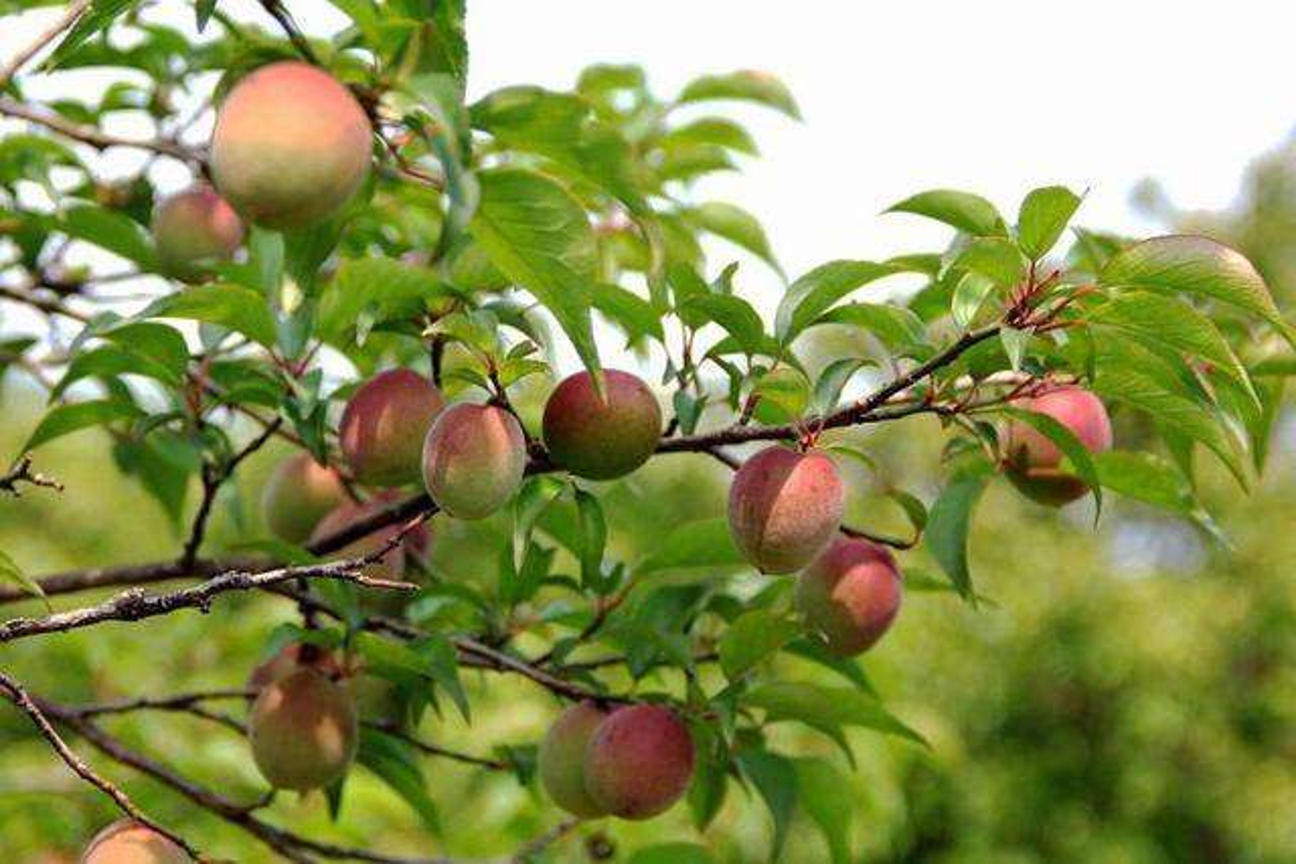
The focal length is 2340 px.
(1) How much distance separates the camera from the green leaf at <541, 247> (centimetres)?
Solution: 65.0 cm
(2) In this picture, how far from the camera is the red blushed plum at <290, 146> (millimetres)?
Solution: 591 mm
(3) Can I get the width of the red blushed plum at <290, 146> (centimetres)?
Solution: 4.0 cm
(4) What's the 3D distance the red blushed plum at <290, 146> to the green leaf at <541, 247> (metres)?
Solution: 0.087 m
